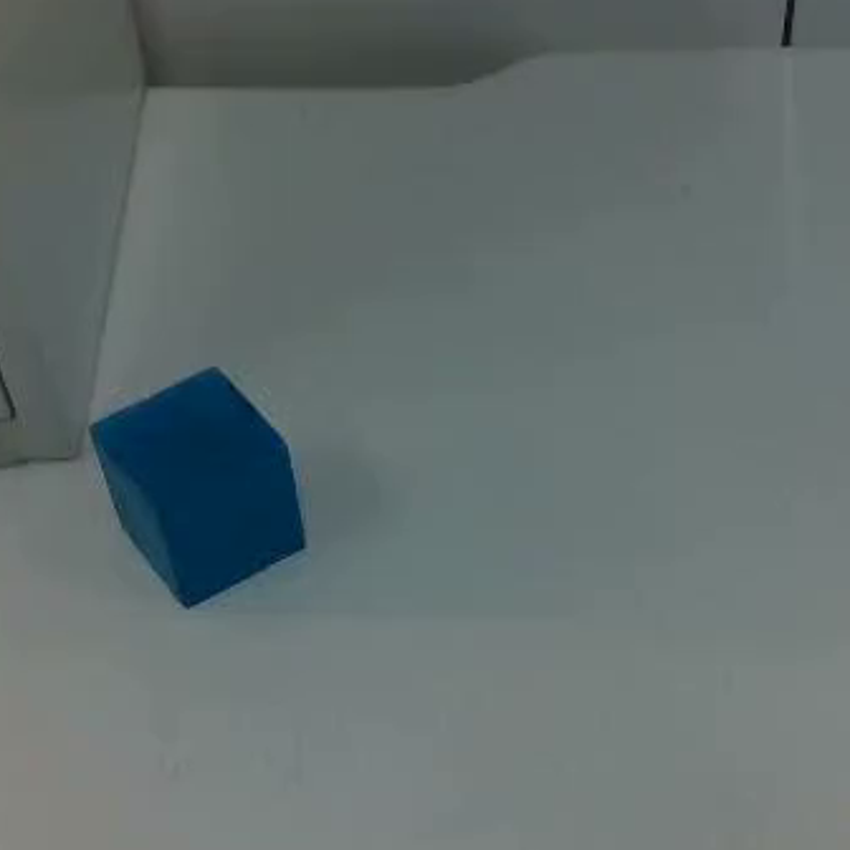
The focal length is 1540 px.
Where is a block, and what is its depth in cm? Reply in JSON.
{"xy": [203, 486], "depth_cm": 49.4}
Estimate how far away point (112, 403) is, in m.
0.596
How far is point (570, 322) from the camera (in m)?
0.614
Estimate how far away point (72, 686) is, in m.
0.506
